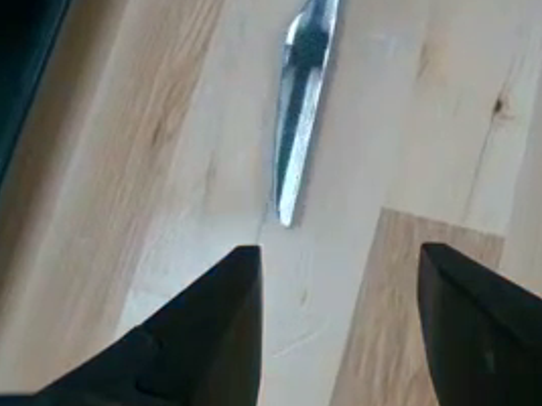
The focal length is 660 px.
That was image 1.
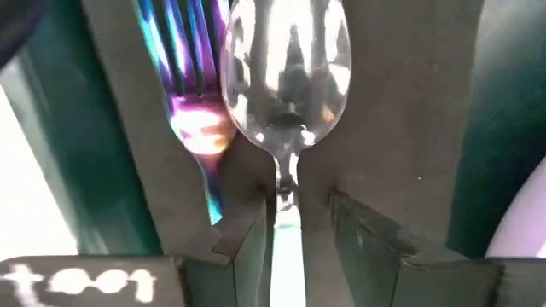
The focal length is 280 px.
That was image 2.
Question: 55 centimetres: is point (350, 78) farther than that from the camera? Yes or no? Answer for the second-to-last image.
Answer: No.

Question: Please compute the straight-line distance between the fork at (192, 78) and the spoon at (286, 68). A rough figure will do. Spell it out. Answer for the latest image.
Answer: Three centimetres.

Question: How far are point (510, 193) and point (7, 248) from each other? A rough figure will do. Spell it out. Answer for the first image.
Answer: Twenty-one centimetres.

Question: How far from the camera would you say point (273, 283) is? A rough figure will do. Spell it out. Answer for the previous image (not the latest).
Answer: Twenty-six centimetres.

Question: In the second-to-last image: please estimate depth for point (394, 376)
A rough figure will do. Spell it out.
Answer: Twenty-four centimetres.

